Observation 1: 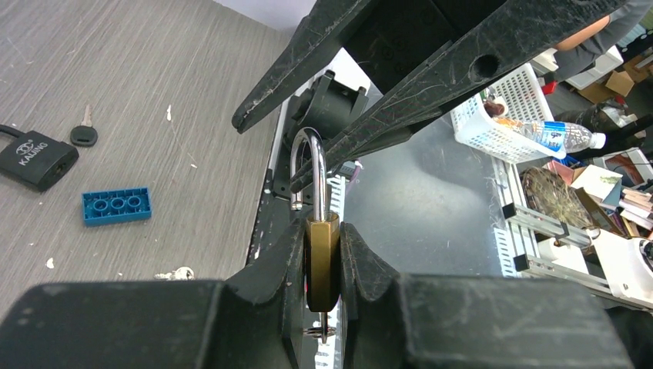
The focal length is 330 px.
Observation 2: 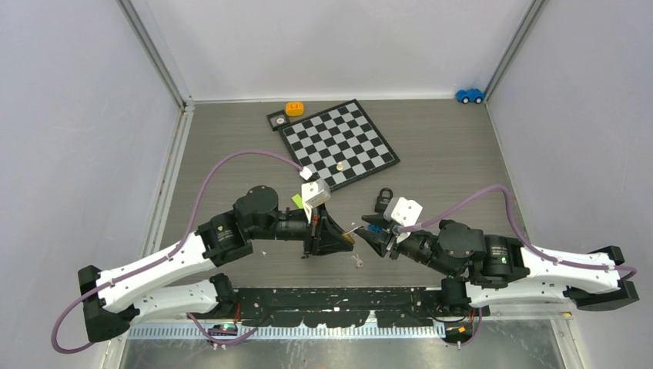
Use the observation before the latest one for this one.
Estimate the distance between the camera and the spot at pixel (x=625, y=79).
Approximately 3.561 m.

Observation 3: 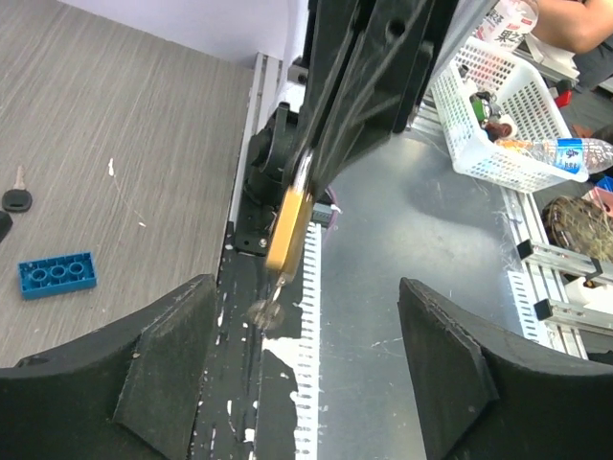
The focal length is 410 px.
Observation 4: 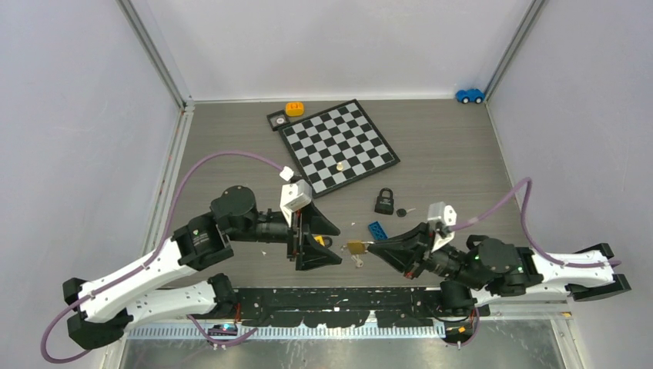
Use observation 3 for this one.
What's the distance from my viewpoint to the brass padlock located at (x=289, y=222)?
Maybe 0.161 m.

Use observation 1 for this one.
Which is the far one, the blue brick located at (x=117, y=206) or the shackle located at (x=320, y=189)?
It's the blue brick.

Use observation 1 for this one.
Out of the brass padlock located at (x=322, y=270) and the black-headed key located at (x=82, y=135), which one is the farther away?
It would be the black-headed key.

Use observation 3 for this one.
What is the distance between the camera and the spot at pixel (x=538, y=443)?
Approximately 0.060 m.

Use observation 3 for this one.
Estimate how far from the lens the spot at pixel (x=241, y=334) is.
The camera is 0.465 m from the spot at pixel (x=241, y=334).

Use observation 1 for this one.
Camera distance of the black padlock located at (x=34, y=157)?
Somewhere near 0.343 m.

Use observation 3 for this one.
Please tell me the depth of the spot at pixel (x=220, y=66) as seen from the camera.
Estimated at 0.693 m.

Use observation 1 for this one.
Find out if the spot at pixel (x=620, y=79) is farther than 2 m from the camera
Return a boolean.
True

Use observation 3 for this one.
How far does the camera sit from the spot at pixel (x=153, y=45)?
The camera is 0.660 m from the spot at pixel (x=153, y=45).

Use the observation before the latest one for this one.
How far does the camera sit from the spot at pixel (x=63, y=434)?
0.060 m from the camera.

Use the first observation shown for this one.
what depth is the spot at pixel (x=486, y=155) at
I'd say 0.777 m.

